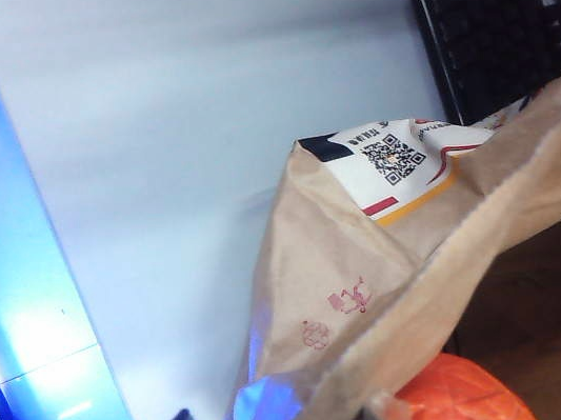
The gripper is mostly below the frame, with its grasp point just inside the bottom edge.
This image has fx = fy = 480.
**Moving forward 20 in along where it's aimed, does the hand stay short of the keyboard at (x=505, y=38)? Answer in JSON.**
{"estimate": false}

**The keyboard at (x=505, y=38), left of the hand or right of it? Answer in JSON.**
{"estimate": "right"}

